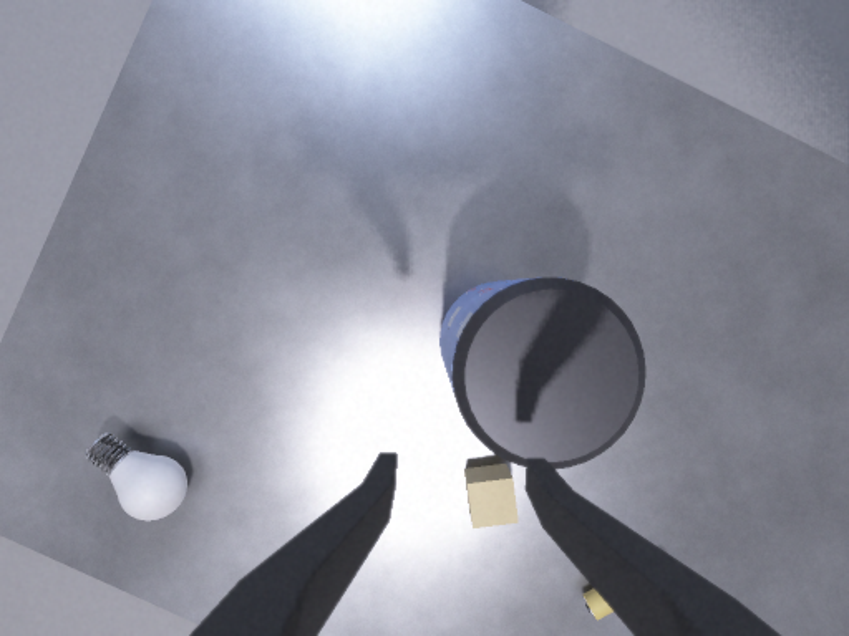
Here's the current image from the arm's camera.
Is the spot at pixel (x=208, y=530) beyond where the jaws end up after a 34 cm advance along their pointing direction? no
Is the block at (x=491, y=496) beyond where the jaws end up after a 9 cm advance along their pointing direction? yes
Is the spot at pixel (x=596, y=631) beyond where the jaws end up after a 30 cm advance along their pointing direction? no
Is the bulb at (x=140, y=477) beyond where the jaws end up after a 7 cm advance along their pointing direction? yes
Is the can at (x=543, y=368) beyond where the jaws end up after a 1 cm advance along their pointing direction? yes
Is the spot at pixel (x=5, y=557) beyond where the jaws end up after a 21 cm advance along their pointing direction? no
